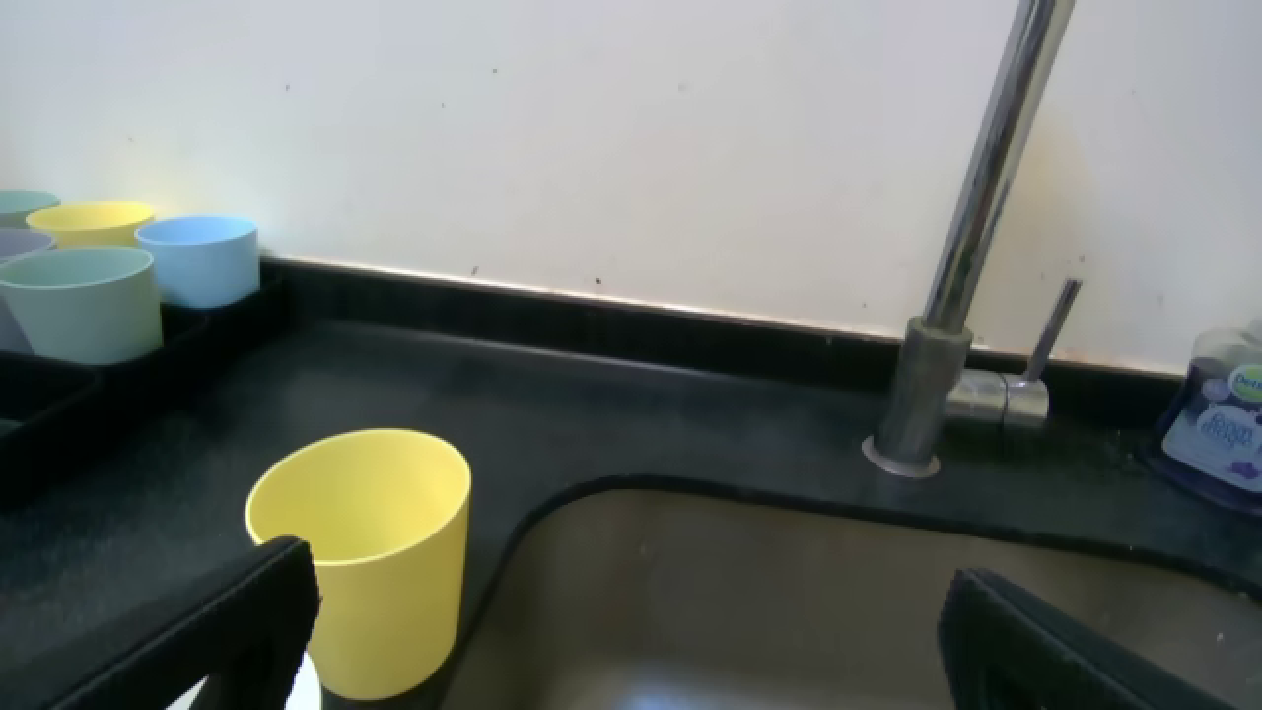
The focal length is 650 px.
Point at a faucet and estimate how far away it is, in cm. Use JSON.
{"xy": [939, 391], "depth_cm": 35.3}
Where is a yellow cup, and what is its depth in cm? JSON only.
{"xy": [365, 492], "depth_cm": 25.2}
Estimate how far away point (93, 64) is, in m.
0.447
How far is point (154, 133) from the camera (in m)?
0.463
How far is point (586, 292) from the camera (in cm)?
46.7
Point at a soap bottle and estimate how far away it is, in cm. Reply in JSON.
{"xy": [1207, 444], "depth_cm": 36.6}
